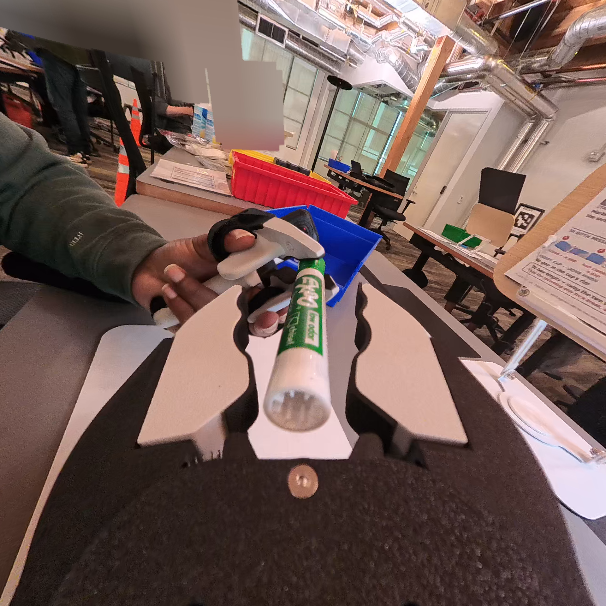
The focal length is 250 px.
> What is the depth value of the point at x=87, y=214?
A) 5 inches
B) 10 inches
B
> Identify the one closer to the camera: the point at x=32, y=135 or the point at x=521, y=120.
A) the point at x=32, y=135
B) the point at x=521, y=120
A
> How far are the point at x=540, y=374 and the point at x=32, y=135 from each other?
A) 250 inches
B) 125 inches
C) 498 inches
B
